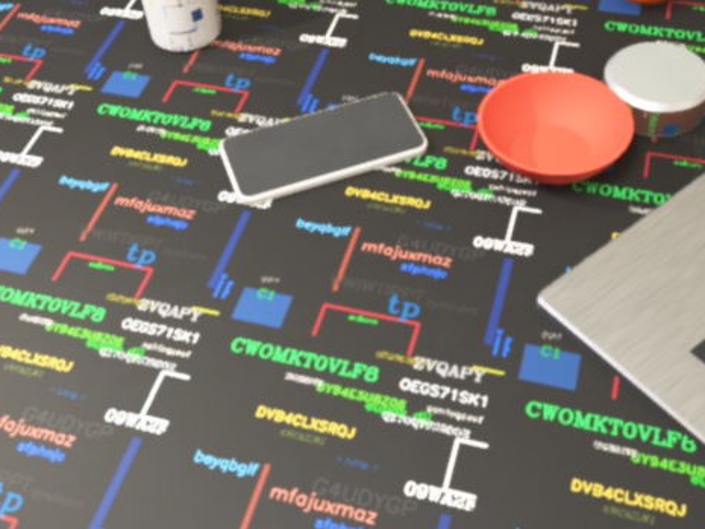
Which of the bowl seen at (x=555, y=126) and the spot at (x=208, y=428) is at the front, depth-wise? That would be the spot at (x=208, y=428).
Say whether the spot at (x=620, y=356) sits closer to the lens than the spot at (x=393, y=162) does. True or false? true
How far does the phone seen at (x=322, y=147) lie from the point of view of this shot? Roughly 790 mm.
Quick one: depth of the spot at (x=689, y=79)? Approximately 775 mm.
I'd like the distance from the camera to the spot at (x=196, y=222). It's roughly 758 mm from the lens.
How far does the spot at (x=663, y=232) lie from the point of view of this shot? The depth is 707 mm.
